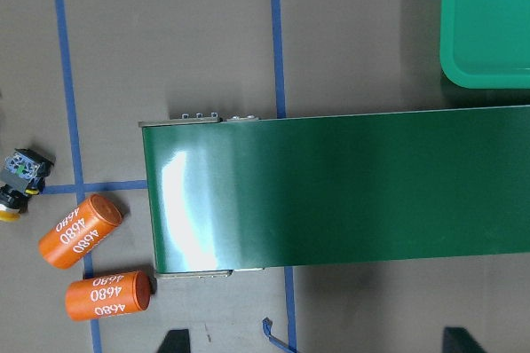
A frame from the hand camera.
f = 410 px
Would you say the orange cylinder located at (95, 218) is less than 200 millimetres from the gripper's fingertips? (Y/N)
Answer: N
